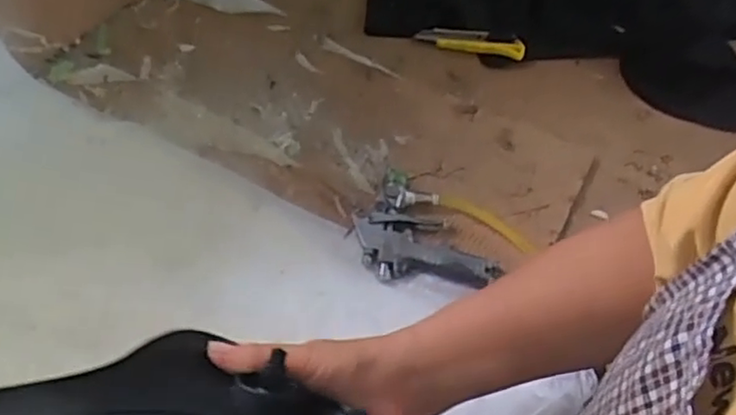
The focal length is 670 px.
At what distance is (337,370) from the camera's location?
1.312 feet

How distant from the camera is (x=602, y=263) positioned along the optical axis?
17.03 inches

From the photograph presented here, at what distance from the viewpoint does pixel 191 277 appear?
704mm

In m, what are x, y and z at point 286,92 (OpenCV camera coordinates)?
(-0.107, -0.150, 0.869)

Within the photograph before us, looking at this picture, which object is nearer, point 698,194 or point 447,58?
point 698,194

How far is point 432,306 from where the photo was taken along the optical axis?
706 mm

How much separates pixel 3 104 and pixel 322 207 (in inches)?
16.78

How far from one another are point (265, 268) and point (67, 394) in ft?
1.386

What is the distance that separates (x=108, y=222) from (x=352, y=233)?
0.274 m

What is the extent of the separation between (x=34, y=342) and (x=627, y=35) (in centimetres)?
83.7

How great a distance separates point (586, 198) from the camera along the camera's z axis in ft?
2.538

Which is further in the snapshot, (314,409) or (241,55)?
(241,55)

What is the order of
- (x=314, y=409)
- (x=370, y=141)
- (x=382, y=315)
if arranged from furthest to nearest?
(x=370, y=141), (x=382, y=315), (x=314, y=409)

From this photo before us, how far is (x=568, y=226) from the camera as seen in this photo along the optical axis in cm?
74.3

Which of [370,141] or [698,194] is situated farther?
[370,141]

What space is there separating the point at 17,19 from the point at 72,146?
0.270 m

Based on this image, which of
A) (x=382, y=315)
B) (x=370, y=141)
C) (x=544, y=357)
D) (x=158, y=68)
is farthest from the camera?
(x=158, y=68)

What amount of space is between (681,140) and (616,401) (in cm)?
59.4

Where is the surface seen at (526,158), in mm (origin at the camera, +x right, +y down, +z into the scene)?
(191, -59, 801)

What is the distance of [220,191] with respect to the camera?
0.782 m

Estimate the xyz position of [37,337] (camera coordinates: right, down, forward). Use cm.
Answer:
(-35.4, 13.9, 71.2)

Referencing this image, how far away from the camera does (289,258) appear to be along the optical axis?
0.725 metres

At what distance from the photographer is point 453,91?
880 mm
